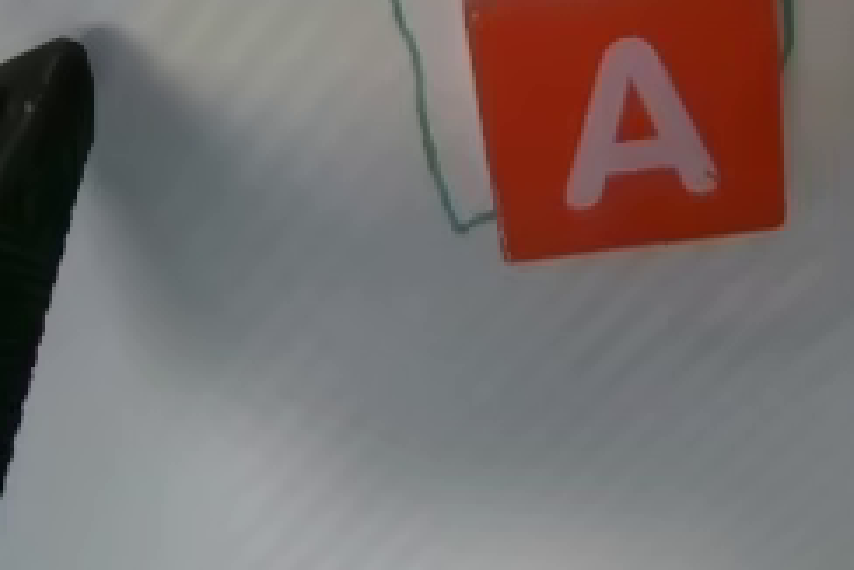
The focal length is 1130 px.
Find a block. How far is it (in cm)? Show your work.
Pixel: (635, 96)
Edge pixels: (481, 113), (779, 73)
Size in the image = √((779 − 481)² + (113 − 73)²) = 301 px
True size ≈ 2.9 cm
Depth = focal length × true size / size in the image = 1130 × 2.9 / 301 = 10.9 cm
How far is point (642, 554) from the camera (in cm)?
15.3
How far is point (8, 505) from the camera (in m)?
0.151
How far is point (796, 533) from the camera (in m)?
0.151
